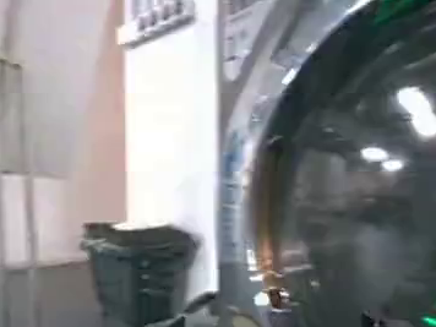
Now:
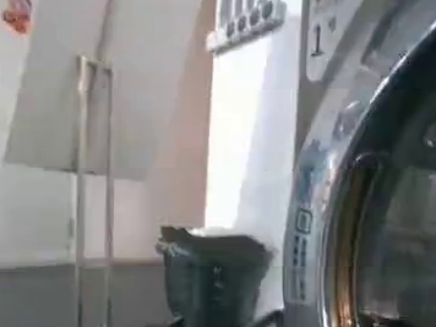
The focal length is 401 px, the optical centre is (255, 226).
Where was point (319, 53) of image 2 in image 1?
[233, 57]
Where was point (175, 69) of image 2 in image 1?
[89, 63]
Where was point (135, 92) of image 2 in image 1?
[48, 87]
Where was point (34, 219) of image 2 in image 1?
out of view
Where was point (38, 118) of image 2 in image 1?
out of view
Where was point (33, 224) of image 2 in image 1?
out of view
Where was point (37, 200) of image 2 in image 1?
out of view
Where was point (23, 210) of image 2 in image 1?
out of view
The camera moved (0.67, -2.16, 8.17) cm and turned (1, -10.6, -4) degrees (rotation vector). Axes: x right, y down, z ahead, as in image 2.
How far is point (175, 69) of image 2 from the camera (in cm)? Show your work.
In image 1: (89, 63)
Lens distortion: small
Without the rotation = (89, 63) rotated by (-1, 10.6, 4) degrees = (182, 72)
Parallax in x = 182 - 175 = 7 px, too small to triangulate
Depth ≈ 155.7 cm
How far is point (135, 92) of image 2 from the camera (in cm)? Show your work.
In image 1: (48, 87)
Lens distortion: small
Without the rotation = (48, 87) rotated by (-1, 10.6, 4) degrees = (144, 94)
Parallax in x = 144 - 135 = 9 px, too small to triangulate
Depth ≈ 144.5 cm
